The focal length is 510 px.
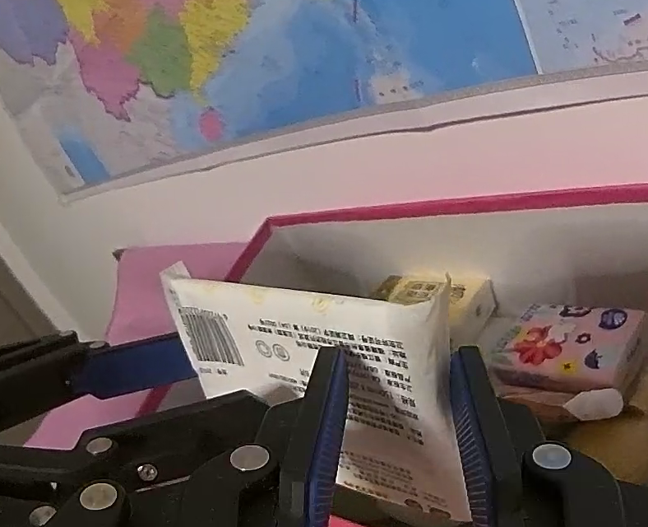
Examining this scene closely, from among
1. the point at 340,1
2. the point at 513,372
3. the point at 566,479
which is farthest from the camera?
the point at 340,1

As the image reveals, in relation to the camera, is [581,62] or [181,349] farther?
[581,62]

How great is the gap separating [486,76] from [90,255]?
0.810 meters

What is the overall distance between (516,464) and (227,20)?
33.1 centimetres

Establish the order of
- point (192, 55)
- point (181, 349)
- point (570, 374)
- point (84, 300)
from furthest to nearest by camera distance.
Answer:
point (84, 300) > point (192, 55) > point (570, 374) > point (181, 349)

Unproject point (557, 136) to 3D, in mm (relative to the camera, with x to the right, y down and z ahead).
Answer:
(126, -69, 249)

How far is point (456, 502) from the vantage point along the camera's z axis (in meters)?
0.129

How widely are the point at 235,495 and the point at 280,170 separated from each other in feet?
1.126

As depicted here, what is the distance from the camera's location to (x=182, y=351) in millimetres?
184

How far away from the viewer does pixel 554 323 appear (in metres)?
0.245

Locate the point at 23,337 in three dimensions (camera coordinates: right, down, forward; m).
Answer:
(-0.919, 0.231, 1.333)

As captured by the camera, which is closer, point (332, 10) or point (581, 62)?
point (581, 62)

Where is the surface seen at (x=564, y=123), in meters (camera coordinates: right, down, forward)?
(0.127, -0.075, 0.241)

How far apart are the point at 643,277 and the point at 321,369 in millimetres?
206

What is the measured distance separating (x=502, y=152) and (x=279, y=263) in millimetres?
175

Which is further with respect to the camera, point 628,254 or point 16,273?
point 16,273

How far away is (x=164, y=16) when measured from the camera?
348 millimetres

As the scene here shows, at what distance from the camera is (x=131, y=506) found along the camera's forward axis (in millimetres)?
74

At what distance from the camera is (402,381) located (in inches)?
4.59

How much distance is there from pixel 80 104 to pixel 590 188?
20.93 inches

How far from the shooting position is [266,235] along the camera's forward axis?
0.359 meters

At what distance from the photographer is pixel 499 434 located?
3.27 inches

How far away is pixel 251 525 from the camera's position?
7.1cm
